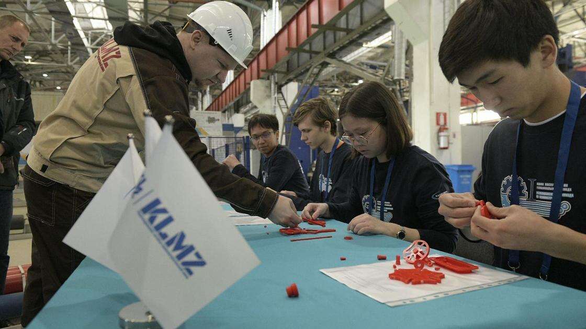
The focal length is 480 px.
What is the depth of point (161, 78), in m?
1.049
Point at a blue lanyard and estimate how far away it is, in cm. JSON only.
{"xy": [558, 176], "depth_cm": 91.2}
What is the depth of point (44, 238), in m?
1.133
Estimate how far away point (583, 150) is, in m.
0.905
